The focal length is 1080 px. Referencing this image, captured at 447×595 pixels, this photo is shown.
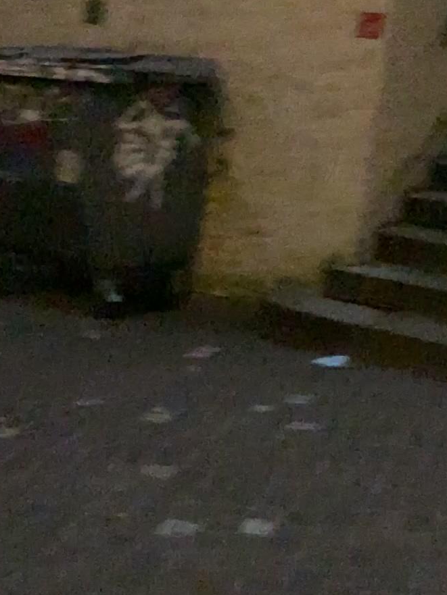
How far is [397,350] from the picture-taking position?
4794 mm

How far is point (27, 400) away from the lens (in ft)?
13.7

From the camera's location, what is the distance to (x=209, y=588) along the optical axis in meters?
2.86

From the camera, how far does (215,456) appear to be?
147 inches

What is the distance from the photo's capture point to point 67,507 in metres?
3.30

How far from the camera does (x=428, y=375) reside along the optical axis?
15.2 ft
